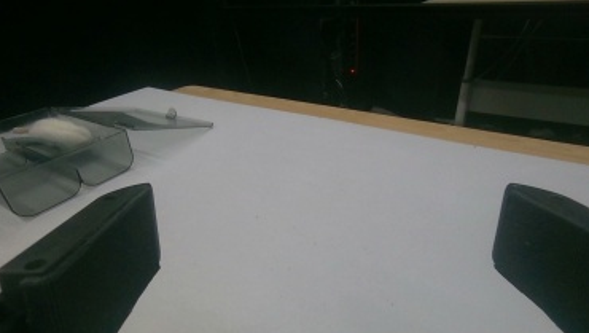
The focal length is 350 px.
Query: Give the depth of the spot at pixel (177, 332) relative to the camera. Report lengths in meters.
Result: 0.197 m
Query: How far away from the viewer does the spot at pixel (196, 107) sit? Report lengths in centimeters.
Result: 57.0 cm
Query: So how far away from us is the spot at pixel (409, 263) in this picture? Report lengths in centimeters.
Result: 23.6 cm
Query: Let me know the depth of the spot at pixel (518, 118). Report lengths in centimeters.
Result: 157.8 cm
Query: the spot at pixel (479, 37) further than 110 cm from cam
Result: yes
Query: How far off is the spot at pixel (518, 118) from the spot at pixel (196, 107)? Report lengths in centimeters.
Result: 154.9 cm
